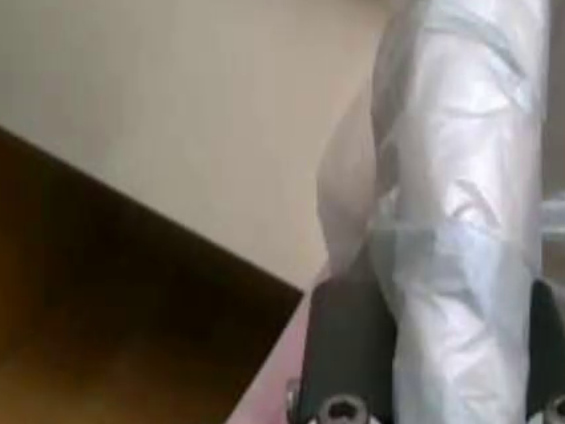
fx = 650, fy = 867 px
Along the camera's viewing axis, point [238, 246] is 0.372 metres out.
The distance between the lens and point [157, 307] is 0.673 metres.
Looking at point [96, 229] and point [243, 73], what sits nearer the lens is point [243, 73].
The camera sees point [35, 140] at a depth of 0.382 metres.
Relative to the camera, point [161, 196] sits at a depth of 0.374 metres.
From the viewpoint of this photo, point [138, 64] is 0.347 metres away.
